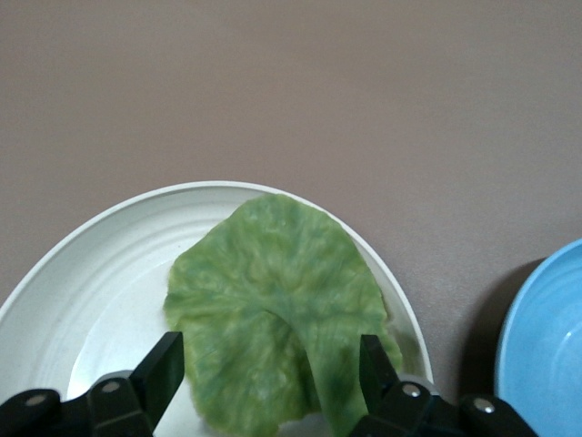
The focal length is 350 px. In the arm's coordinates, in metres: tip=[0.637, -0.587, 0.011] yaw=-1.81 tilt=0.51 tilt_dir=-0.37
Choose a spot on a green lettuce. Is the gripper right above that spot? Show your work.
Green lettuce: at (274, 298)
Where the gripper would land: (271, 356)
Error right in the picture: about 0.001 m
Error up in the picture: about 0.027 m
Picture right, in the arm's axes = (cos(yaw), sin(yaw)) = (cos(-1.81), sin(-1.81)) = (-0.237, -0.972)
Picture up, in the arm's axes = (-sin(yaw), cos(yaw)) = (0.972, -0.237)
Move = error right * picture right + error up * picture up = 0.001 * (-0.237, -0.972) + 0.027 * (0.972, -0.237) = (0.026, -0.007) m
New position = tip + move = (0.637, -0.587) + (0.026, -0.007) = (0.663, -0.594) m
Length of the move = sqrt(0.026^2 + (-0.007)^2) = 0.027 m
Lined up (within 0.02 m)? 0.027 >= 0.02, so no
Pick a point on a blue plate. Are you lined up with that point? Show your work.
Blue plate: at (538, 366)
Where the gripper would land: (271, 356)
Error right in the picture: about 0.135 m
Error up in the picture: about -0.006 m
Picture right, in the arm's axes = (cos(yaw), sin(yaw)) = (cos(-1.81), sin(-1.81)) = (-0.237, -0.972)
Picture up, in the arm's axes = (-sin(yaw), cos(yaw)) = (0.972, -0.237)
Move = error right * picture right + error up * picture up = 0.135 * (-0.237, -0.972) + (-0.006) * (0.972, -0.237) = (-0.038, -0.130) m
New position = tip + move = (0.637, -0.587) + (-0.038, -0.130) = (0.599, -0.717) m
Length of the move = sqrt((-0.038)^2 + (-0.130)^2) = 0.135 m
Lined up (within 0.02 m)? 0.135 >= 0.02, so no
